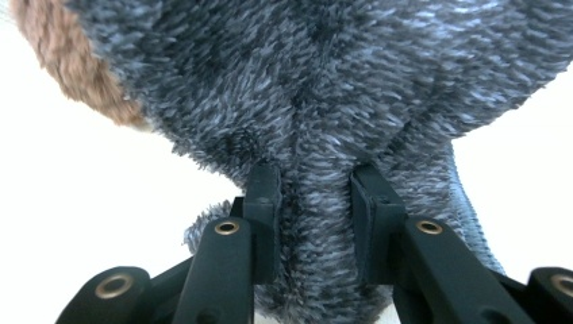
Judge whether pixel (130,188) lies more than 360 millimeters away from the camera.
no
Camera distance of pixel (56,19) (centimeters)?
roughly 10.7 centimeters
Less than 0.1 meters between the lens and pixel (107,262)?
no
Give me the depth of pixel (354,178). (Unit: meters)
roughly 0.090 meters
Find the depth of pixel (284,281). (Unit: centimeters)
roughly 9.6 centimeters
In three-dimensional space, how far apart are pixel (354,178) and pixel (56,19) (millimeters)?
roughly 121 millimeters
